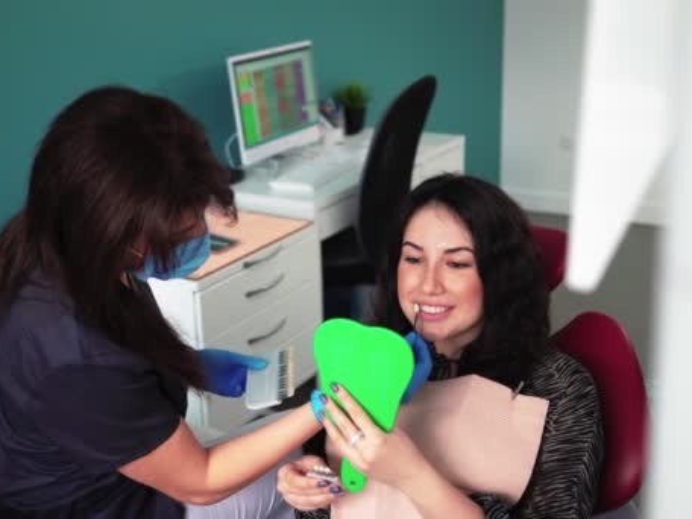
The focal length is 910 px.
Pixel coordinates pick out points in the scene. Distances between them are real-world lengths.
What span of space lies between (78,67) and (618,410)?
6.12 ft

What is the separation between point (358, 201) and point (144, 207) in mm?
1734

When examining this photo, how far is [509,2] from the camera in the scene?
4844 millimetres

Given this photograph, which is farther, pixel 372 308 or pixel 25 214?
pixel 372 308

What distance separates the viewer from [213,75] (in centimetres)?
315

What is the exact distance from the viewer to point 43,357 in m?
1.25

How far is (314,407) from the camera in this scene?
1177 millimetres

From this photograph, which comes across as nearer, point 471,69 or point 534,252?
point 534,252

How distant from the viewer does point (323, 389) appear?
1158mm

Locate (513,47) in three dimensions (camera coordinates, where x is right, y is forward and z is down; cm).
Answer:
(89, 490, -113)

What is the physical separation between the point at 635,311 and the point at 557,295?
12.6 inches

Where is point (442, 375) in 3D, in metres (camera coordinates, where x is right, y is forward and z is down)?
(0.15, 1.47, 0.19)

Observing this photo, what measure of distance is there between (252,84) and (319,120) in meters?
0.50

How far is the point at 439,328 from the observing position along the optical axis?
1462 millimetres

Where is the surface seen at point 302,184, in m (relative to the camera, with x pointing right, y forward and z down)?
(-0.14, 2.96, -0.24)

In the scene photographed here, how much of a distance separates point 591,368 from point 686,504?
1.29 meters

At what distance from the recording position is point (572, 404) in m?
1.32

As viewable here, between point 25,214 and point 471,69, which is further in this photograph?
point 471,69

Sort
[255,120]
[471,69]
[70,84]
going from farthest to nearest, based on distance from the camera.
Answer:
[471,69] > [255,120] > [70,84]

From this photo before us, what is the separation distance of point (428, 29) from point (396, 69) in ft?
1.06

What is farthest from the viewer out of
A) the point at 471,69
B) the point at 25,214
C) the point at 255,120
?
the point at 471,69

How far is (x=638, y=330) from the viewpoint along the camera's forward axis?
3459mm

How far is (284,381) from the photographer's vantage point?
5.04 feet
